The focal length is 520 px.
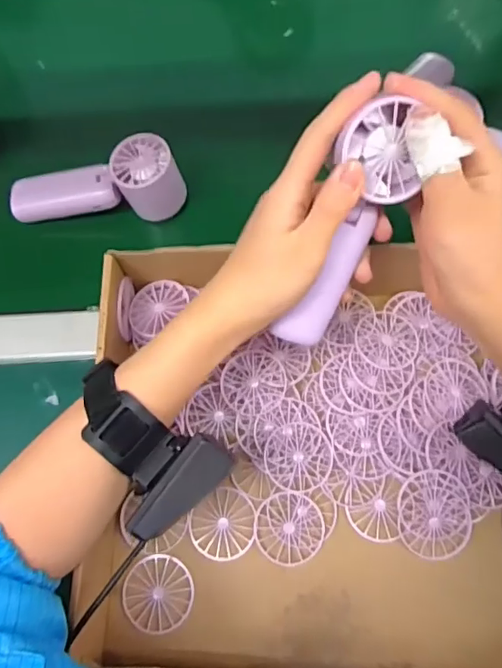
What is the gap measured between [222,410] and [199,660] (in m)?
0.172

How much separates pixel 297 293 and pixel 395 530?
0.656 ft

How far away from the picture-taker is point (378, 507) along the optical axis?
381 mm

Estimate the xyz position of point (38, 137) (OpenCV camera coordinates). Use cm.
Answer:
(-45.6, -42.2, 110.3)

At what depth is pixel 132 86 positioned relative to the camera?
1.130 metres

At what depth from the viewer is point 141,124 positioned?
1.181 metres

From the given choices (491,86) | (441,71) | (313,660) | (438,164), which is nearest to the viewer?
(438,164)

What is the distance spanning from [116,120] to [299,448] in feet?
3.324

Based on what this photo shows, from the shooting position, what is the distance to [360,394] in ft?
1.295

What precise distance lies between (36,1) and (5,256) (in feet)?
1.589

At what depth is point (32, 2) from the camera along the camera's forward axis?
971 millimetres

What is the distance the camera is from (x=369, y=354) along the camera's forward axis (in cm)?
40.4

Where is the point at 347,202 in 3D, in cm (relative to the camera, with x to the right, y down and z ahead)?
(5.2, -7.1, 27.9)

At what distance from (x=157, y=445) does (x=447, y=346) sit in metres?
0.243

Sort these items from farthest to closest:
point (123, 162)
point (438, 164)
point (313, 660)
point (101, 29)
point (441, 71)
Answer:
point (101, 29) > point (441, 71) > point (123, 162) > point (313, 660) > point (438, 164)

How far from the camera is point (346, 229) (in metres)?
0.307

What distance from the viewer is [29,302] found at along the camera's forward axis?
1091mm

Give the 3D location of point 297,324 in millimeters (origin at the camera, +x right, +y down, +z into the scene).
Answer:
(30, -6, 335)

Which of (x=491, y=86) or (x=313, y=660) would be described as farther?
(x=491, y=86)

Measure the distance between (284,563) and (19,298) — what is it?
90.2 centimetres

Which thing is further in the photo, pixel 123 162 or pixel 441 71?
pixel 441 71

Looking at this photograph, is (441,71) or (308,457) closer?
(308,457)

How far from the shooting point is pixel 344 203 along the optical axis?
279 mm
